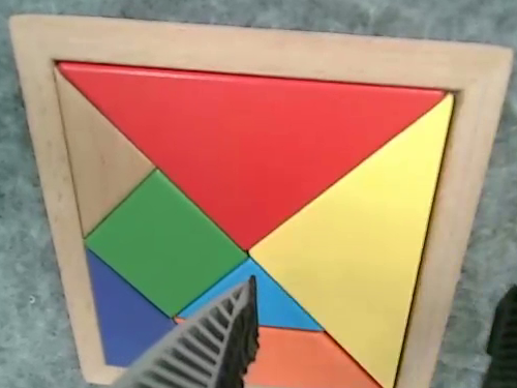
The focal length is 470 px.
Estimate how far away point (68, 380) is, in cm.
18.3
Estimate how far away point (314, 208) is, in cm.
13.0
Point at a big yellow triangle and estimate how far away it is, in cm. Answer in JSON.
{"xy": [373, 252], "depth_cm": 13.5}
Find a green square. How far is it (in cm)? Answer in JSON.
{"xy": [161, 243], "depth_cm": 13.9}
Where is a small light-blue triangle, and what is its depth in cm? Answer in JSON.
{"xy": [271, 305], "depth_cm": 14.6}
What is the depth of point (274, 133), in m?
0.121
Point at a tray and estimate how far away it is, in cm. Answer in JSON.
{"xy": [281, 46], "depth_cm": 11.2}
